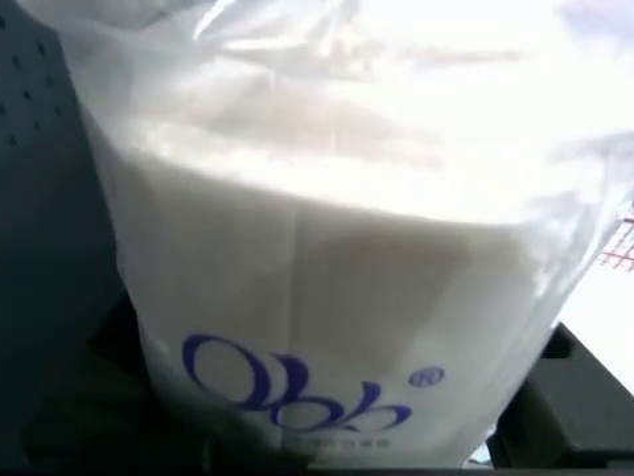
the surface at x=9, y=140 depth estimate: 11.7 in
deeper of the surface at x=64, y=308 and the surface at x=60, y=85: the surface at x=60, y=85
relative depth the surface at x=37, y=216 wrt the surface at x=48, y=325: 1.9 in
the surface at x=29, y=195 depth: 11.5 in
